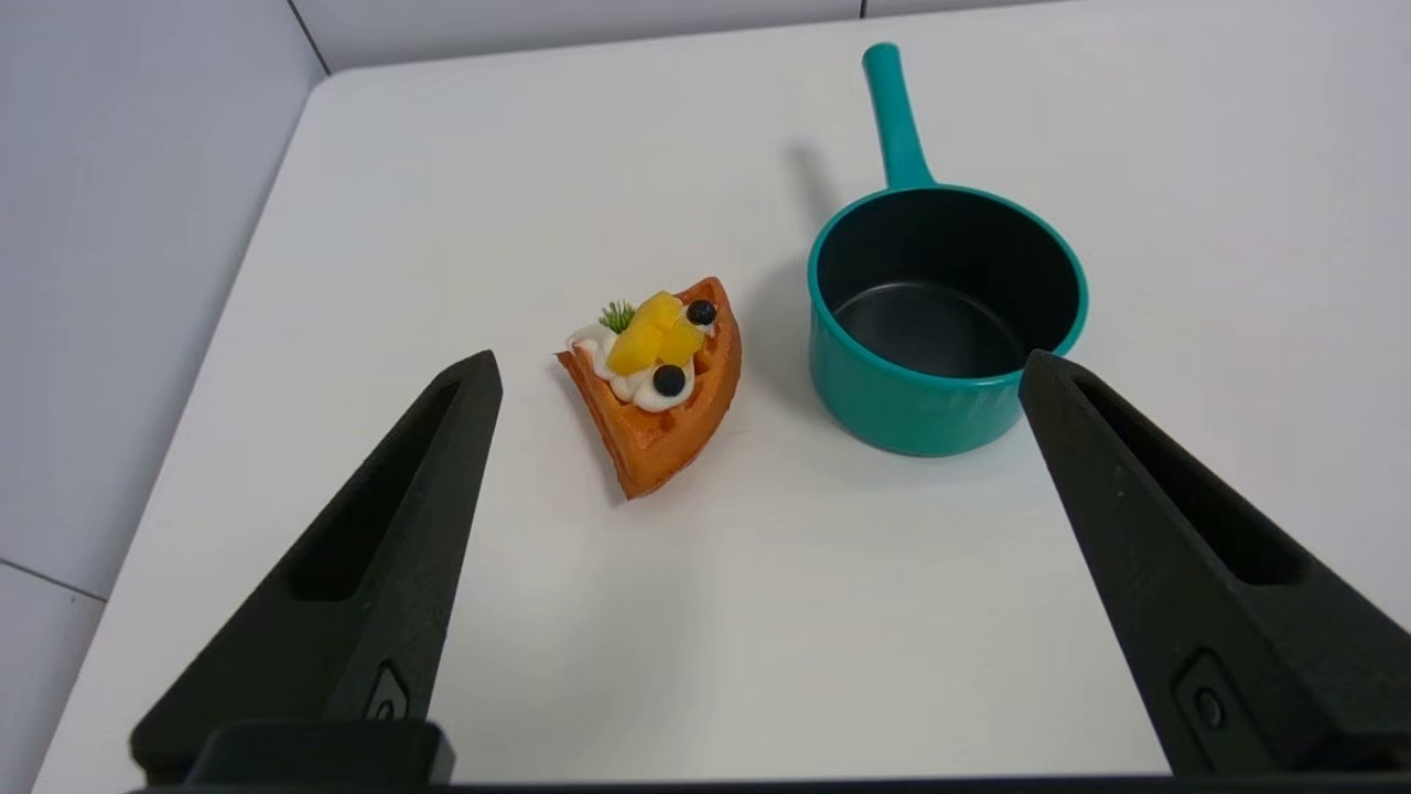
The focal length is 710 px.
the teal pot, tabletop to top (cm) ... 7
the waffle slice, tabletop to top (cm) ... 4
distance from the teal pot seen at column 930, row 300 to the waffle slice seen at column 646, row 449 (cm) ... 17
